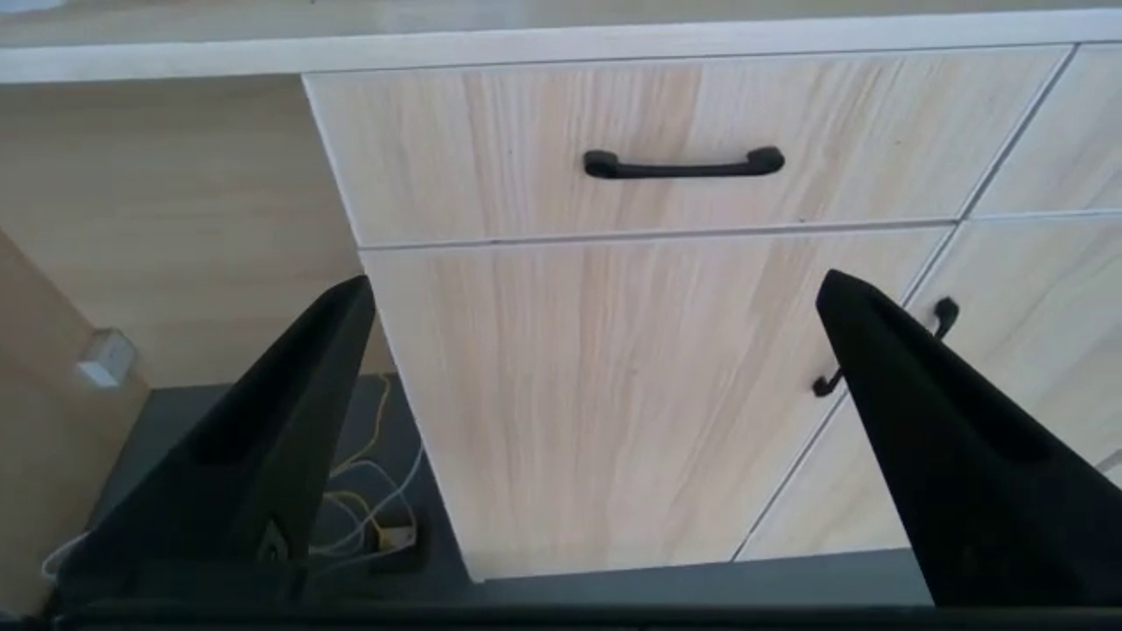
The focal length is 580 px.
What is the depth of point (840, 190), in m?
0.429
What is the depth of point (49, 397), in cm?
101.8
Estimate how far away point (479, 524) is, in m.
0.871
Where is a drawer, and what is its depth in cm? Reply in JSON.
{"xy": [458, 142], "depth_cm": 35.4}
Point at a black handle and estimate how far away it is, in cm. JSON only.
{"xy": [765, 163], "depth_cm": 38.3}
